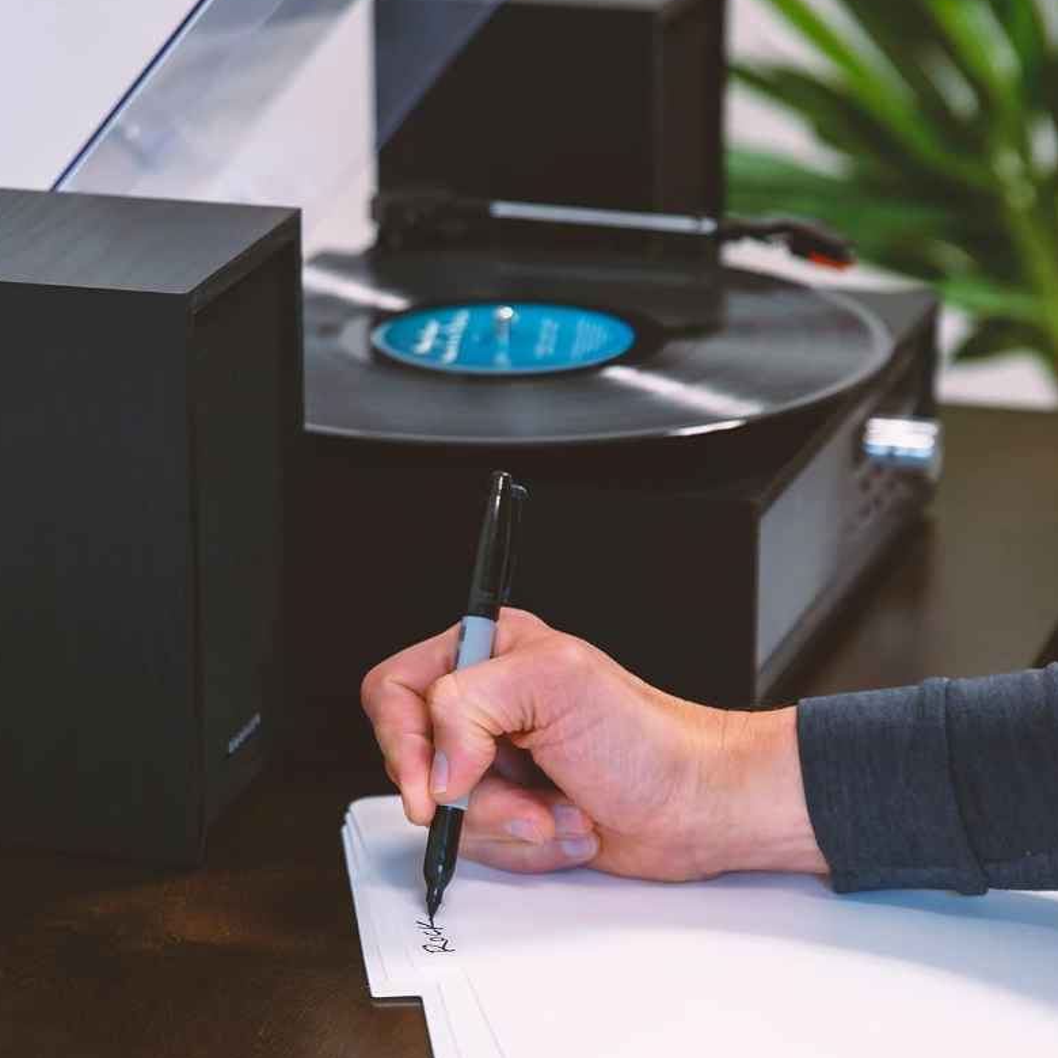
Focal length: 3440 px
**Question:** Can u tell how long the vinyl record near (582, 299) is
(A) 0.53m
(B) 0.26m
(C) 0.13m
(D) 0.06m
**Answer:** B

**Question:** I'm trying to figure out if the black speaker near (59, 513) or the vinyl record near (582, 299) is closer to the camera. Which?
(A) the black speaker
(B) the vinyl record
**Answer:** A

